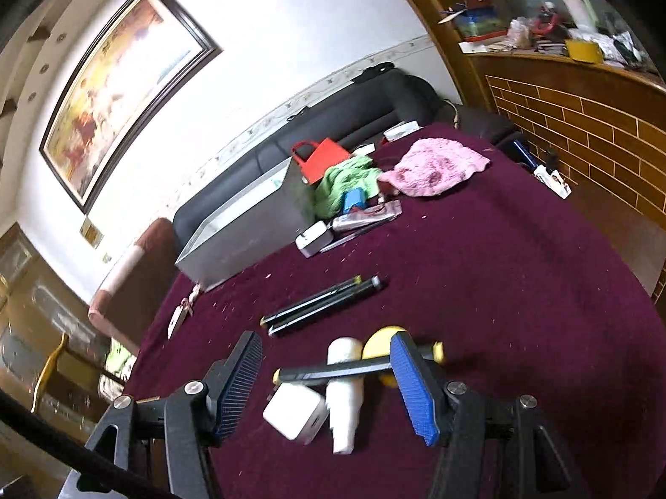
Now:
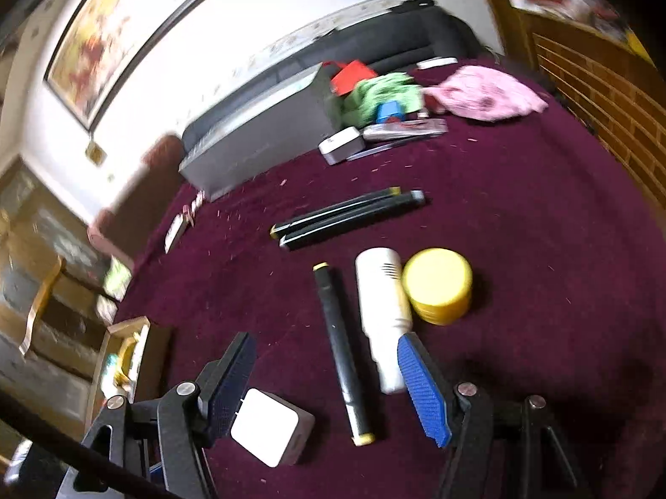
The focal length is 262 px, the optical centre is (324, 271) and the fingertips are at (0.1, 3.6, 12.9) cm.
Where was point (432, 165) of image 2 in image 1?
[390, 248]
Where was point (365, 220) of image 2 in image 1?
[336, 307]
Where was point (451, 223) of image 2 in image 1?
[408, 299]
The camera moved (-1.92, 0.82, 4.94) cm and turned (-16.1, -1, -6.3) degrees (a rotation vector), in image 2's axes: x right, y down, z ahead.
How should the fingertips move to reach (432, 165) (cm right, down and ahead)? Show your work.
Same point in image 1: (390, 248)
Lens distortion: too large to triangulate
Estimated depth ≈ 23.9 cm
Right of the camera ≈ 11.2 cm
Down from the camera ≈ -10.9 cm
From the fingertips = (right, down, depth) − fingertips = (11.2, -10.9, 23.9) − (0.1, 3.6, 12.9) = (11.1, -14.5, 11.0) cm
Between the fingers? no
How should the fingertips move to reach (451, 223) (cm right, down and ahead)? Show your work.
Same point in image 1: (408, 299)
Lens distortion: too large to triangulate
Estimated depth ≈ 19.5 cm
Right of the camera ≈ 10.5 cm
Down from the camera ≈ -3.9 cm
From the fingertips = (right, down, depth) − fingertips = (10.5, -3.9, 19.5) − (0.1, 3.6, 12.9) = (10.4, -7.5, 6.6) cm
Between the fingers? no
